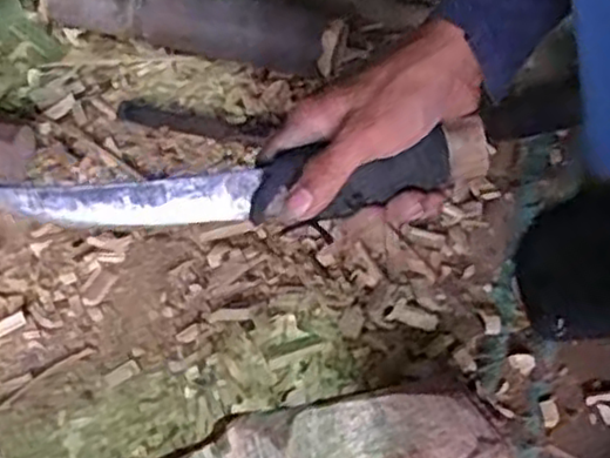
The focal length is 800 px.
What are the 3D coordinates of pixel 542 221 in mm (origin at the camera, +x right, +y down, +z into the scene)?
(182, -6, 620)

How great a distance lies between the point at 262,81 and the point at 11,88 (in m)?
0.21

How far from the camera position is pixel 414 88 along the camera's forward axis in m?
0.44

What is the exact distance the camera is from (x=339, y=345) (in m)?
0.56

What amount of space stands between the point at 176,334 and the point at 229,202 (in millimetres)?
132

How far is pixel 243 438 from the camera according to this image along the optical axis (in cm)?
48.8

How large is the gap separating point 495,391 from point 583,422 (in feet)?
0.20

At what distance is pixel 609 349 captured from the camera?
0.58 metres

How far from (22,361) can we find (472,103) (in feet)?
1.15

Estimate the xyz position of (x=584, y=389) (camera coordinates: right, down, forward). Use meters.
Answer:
(0.192, 0.109, 0.562)

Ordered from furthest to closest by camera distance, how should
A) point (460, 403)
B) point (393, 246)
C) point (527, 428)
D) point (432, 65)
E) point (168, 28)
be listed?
point (168, 28), point (393, 246), point (527, 428), point (460, 403), point (432, 65)

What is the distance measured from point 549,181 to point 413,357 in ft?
0.60

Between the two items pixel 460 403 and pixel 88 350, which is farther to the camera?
pixel 88 350

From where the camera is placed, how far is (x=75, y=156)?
2.120 feet

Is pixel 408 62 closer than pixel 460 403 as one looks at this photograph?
Yes

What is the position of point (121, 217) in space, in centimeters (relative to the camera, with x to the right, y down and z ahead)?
(-11.5, -0.7, 49.4)

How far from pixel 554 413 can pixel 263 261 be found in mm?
228

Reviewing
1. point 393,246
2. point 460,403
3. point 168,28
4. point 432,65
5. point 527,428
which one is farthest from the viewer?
point 168,28

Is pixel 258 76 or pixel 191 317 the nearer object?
pixel 191 317

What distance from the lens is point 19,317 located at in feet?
1.88

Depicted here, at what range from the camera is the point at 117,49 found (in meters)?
0.69

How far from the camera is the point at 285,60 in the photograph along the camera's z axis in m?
0.66

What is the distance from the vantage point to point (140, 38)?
68.6 centimetres
